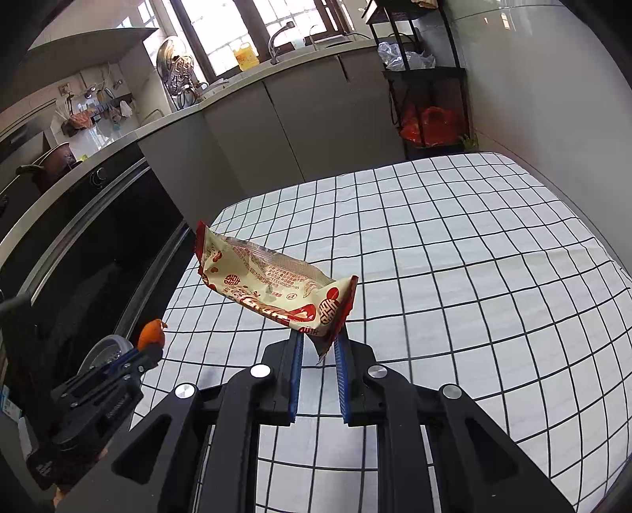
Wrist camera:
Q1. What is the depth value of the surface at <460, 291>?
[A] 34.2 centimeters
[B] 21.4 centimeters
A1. B

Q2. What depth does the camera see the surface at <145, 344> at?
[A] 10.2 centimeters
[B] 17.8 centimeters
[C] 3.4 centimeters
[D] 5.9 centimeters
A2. B

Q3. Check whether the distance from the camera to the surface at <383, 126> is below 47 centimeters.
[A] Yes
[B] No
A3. B

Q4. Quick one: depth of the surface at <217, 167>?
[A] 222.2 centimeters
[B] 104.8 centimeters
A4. B

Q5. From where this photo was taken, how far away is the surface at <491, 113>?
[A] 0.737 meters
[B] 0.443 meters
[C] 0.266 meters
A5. B

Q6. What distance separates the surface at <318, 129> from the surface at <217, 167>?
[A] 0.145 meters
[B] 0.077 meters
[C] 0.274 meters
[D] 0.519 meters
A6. D

